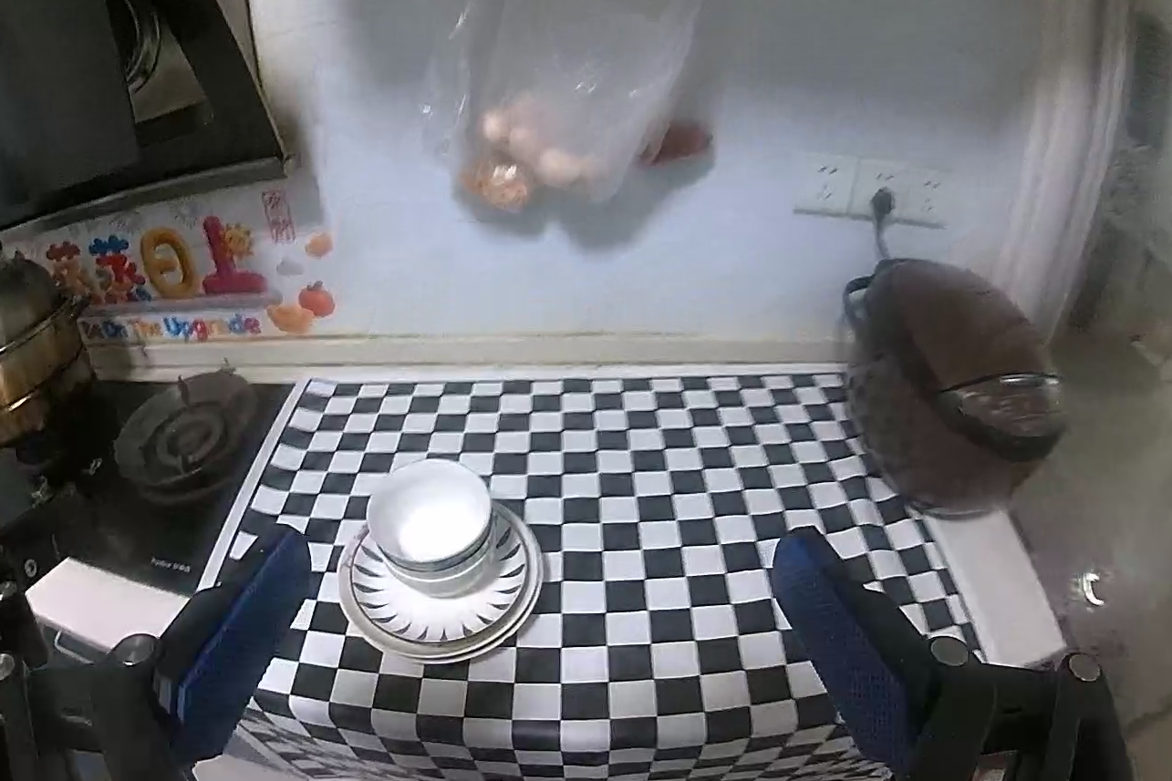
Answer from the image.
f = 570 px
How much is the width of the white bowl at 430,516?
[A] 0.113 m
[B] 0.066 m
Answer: A
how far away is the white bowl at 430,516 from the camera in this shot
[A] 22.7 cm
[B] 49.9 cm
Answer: B
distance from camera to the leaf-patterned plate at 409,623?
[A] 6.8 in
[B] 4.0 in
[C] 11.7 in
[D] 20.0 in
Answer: D
